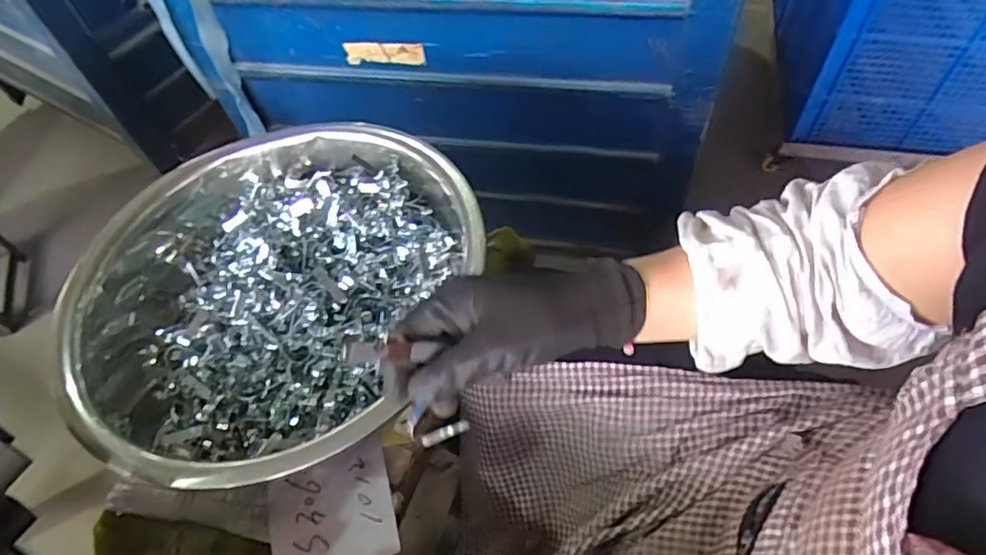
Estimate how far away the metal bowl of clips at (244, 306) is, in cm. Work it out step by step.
Edge pixels: (71, 271), (482, 271)
Physical size ~ 40.8 cm
Size in pixels = 482 - 71 = 411 px
Focal length ~ 580 px
Distance from the camera = focal length * physical size / size in pixels = 580 * 40.8 / 411 = 57.6 cm
